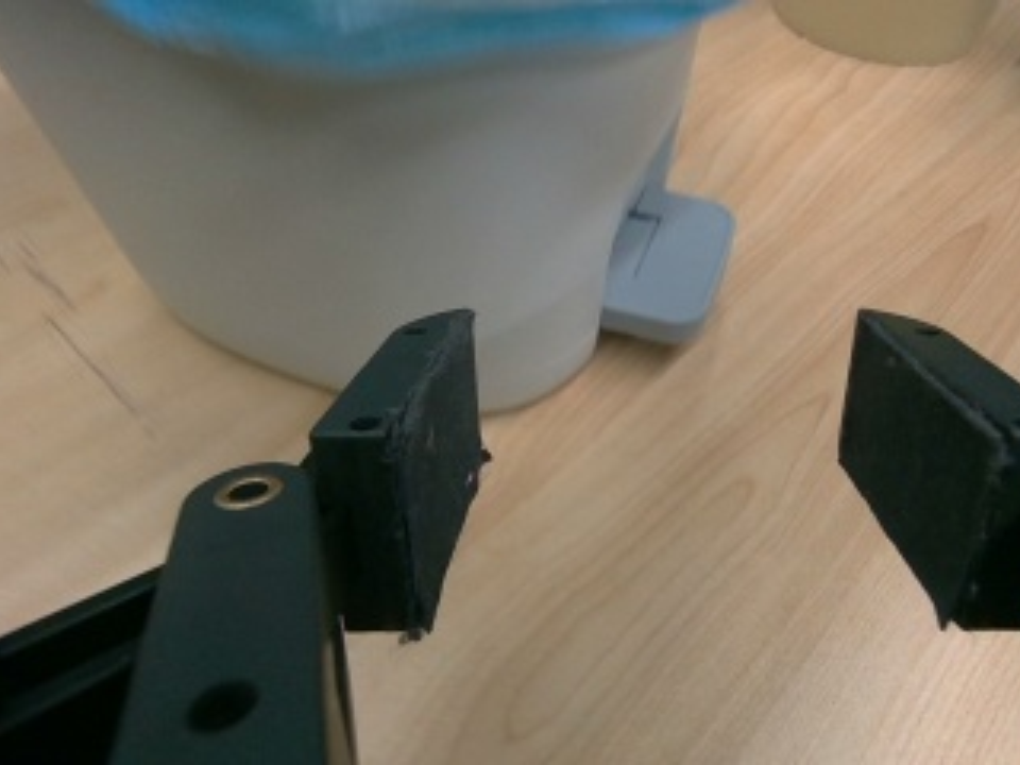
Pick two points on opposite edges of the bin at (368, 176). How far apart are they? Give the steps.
Physical span ≈ 20.5 cm
Opposite edges: (94, 207), (718, 207)
Span in the image = 718 - 94 = 624 px
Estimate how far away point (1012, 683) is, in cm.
18.9
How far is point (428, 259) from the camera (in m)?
0.176
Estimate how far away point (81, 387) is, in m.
0.230
